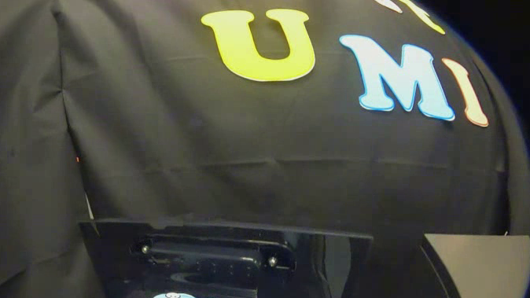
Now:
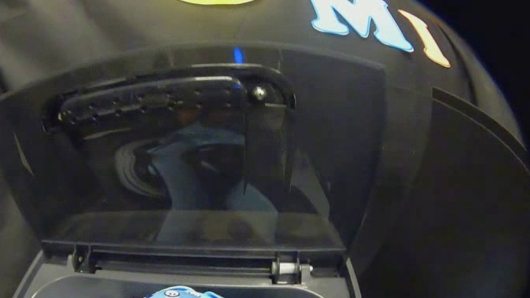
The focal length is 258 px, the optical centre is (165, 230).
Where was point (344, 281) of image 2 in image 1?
out of view
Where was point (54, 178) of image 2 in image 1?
[134, 277]
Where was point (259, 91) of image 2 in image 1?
[271, 257]
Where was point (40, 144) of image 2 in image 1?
[128, 257]
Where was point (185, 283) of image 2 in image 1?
out of view
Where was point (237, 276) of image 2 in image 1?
out of view
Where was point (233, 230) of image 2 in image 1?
out of view
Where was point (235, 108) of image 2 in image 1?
[255, 266]
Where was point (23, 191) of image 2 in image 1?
[108, 277]
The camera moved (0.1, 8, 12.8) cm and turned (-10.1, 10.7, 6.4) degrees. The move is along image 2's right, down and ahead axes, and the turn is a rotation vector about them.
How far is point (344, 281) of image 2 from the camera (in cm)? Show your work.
Match in image 1: out of view, so can't triangulate
Depth ≈ 20.4 cm
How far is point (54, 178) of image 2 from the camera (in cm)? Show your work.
Match in image 1: (134, 277)
Lens distortion: too large to triangulate
Depth ≈ 22.8 cm
